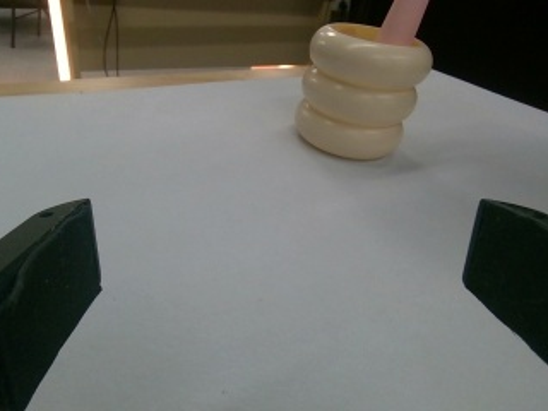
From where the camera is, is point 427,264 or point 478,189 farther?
point 478,189

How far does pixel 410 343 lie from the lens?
0.192 m

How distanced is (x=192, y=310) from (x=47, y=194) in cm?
13.4

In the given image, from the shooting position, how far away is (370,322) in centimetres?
19.9

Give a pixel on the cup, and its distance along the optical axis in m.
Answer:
[363,91], 0.310 m

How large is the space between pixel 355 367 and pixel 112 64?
5.079 feet

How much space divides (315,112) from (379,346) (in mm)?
216

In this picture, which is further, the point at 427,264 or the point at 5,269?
the point at 427,264

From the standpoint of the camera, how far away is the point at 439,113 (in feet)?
1.634

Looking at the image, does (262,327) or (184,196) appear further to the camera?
(184,196)

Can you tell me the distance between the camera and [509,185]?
14.18 inches

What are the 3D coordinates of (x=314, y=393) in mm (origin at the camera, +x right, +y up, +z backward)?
(17, -81, -161)

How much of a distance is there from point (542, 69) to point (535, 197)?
0.592 metres

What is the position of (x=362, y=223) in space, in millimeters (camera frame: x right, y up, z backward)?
(62, -13, -270)

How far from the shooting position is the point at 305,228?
0.253m

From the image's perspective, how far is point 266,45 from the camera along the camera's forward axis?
1.672 meters

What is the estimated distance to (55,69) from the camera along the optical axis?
2.277m

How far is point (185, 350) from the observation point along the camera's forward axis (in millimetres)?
165
